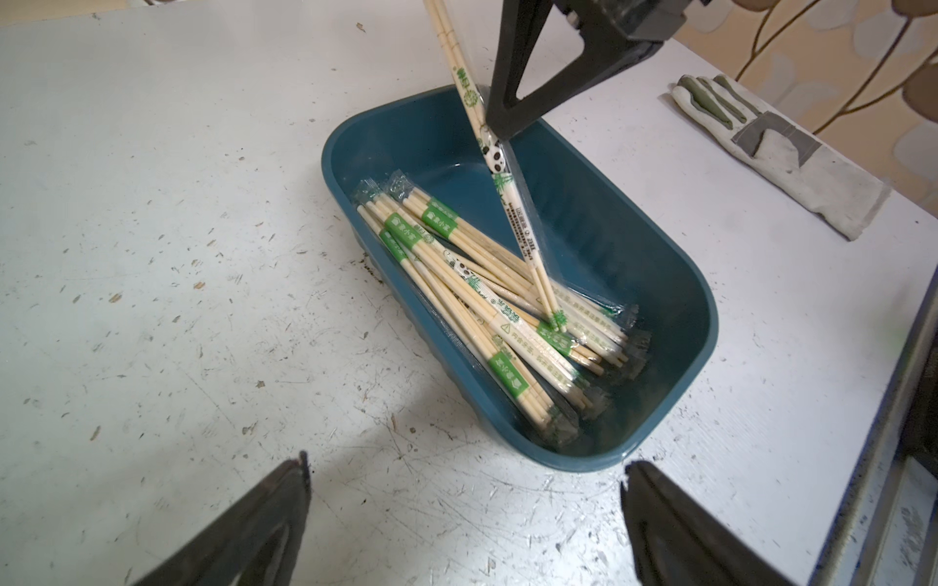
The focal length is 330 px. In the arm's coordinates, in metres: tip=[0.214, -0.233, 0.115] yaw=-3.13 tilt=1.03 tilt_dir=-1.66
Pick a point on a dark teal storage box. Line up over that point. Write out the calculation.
Dark teal storage box: at (617, 257)
Spot straight below the gripper: (437, 491)
Error right in the image ≈ 0.128 m
Error up in the image ≈ 0.144 m
Image right, in the arm's axes = (cos(yaw), sin(yaw)) = (cos(-3.13), sin(-3.13)) = (-1.000, -0.012)
Image up, in the arm's axes = (-sin(yaw), cos(yaw)) = (0.012, -1.000)
Move = error right · image right + error up · image up = 0.128 · (-1.000, -0.012) + 0.144 · (0.012, -1.000) = (-0.126, -0.146) m
Goal = tip + move = (0.214, -0.233) + (-0.126, -0.146) = (0.088, -0.379) m
Distance to move = √((-0.126)² + (-0.146)²) = 0.193 m
Lined up before moving (within 0.02 m)? 0.193 ≥ 0.02, so no
